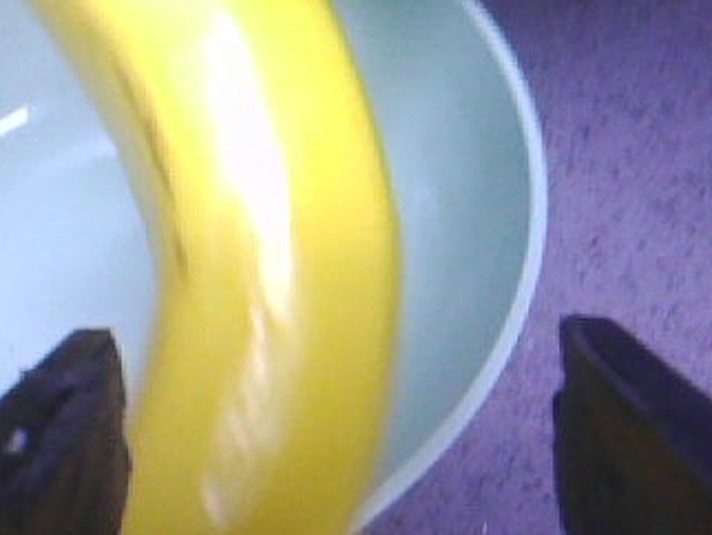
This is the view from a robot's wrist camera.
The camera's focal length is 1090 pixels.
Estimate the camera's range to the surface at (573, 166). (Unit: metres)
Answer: 0.369 m.
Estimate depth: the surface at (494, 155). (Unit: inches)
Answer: 9.7 in.
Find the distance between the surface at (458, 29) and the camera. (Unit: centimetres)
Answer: 25.2 cm.
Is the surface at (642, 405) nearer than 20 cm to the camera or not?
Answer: Yes.
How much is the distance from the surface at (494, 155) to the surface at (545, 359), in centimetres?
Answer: 9.9 cm.
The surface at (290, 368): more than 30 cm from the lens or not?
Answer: No.
